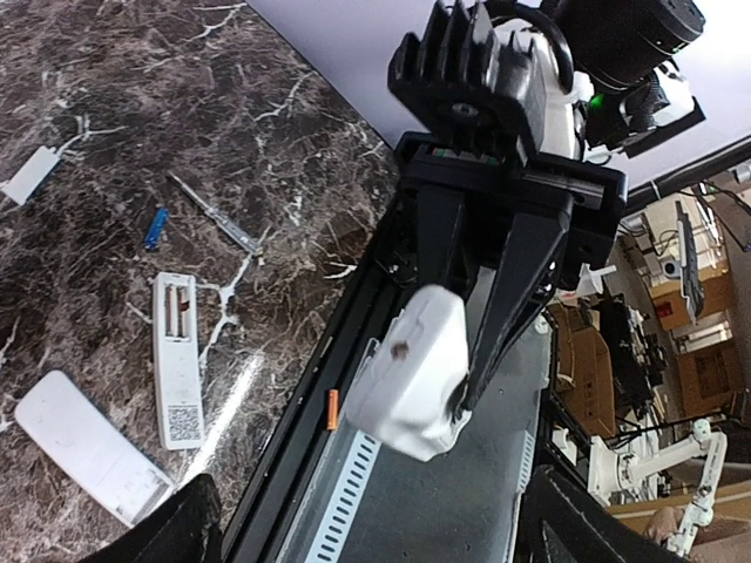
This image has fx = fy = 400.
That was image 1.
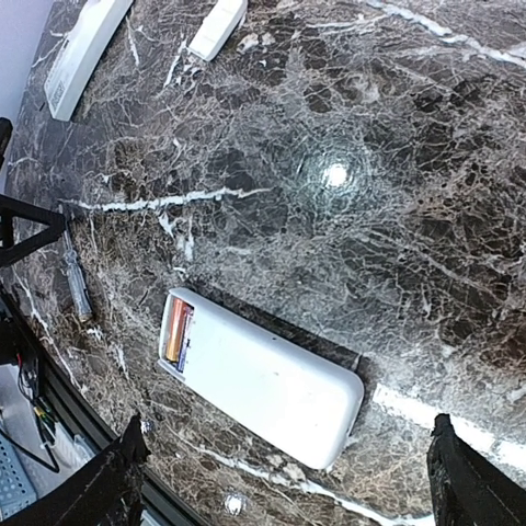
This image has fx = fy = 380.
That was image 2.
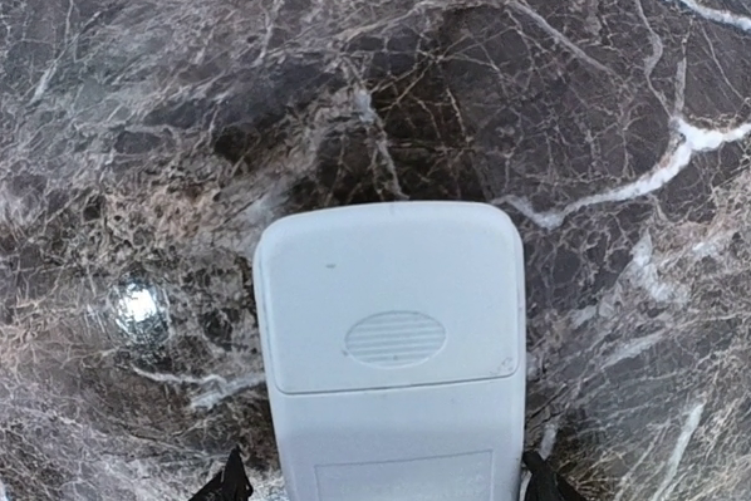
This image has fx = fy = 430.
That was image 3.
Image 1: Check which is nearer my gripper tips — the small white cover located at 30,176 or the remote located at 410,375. The remote
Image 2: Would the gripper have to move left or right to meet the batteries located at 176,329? Left
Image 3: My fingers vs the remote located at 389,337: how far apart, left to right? 0.1 cm to the right
